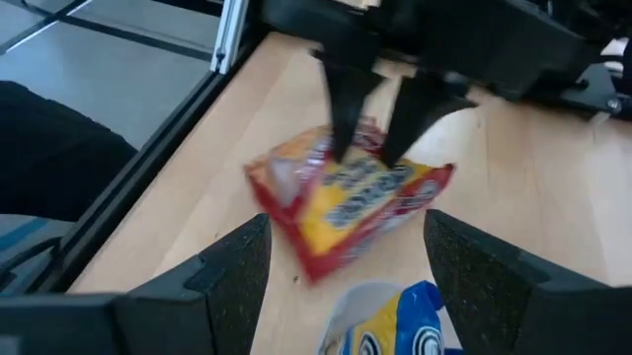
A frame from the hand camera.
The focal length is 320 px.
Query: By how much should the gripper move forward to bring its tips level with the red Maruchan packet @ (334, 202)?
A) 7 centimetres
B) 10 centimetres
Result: B) 10 centimetres
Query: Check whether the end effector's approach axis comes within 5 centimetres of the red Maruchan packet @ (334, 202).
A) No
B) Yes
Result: B) Yes
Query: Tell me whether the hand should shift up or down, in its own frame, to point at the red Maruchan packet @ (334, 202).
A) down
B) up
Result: A) down
